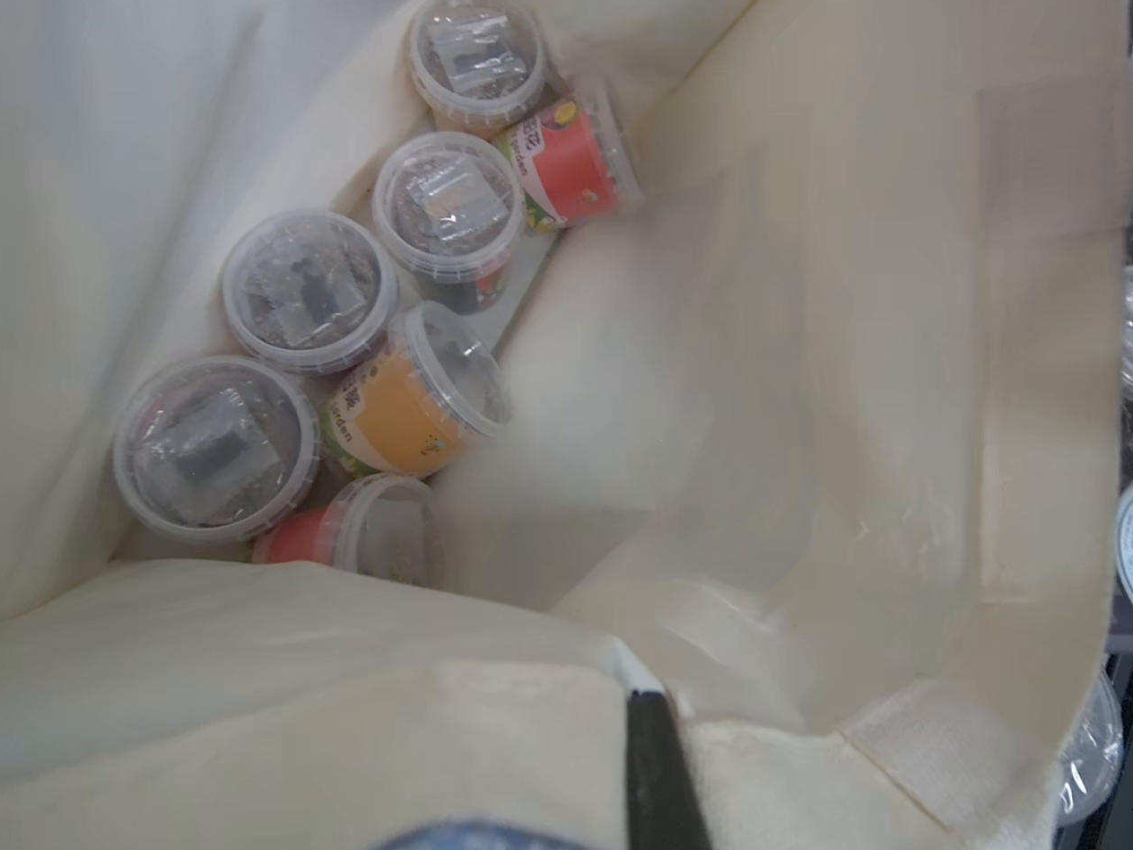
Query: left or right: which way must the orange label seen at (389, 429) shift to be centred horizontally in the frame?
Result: Right.
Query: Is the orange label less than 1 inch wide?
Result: Nope.
